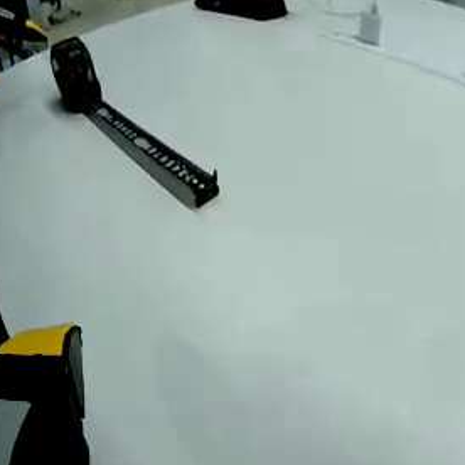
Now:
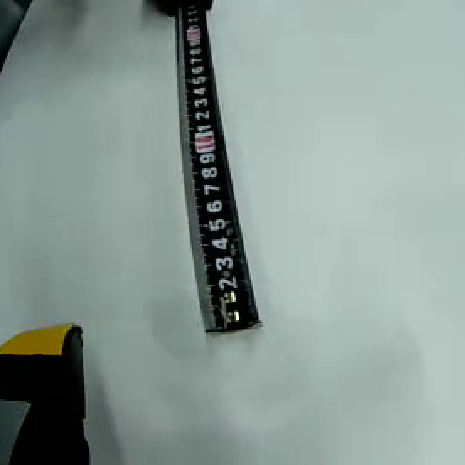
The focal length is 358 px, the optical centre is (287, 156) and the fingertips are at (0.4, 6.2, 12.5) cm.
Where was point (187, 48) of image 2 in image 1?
[107, 121]
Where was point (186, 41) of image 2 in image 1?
[103, 118]
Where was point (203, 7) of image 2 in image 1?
[100, 97]
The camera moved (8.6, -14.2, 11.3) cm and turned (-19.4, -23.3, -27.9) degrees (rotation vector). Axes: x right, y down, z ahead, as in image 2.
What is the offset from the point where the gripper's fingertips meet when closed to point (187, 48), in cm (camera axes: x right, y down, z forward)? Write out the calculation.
Same point in image 1: (107, 121)
Lens distortion: too large to triangulate
Estimated depth ≈ 22.7 cm
Right of the camera ≈ -6.7 cm
Down from the camera ≈ -7.4 cm
Offset = (right, down, depth) − fingertips = (-6.7, -7.4, 22.7) − (0.4, 6.2, 12.5) = (-7.1, -13.6, 10.2) cm
Between the fingers? no
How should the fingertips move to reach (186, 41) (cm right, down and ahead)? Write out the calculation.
Same point in image 1: (103, 118)
Lens distortion: too large to triangulate
Estimated depth ≈ 23.1 cm
Right of the camera ≈ -7.0 cm
Down from the camera ≈ -8.0 cm
Offset = (right, down, depth) − fingertips = (-7.0, -8.0, 23.1) − (0.4, 6.2, 12.5) = (-7.4, -14.2, 10.6) cm
Between the fingers? no
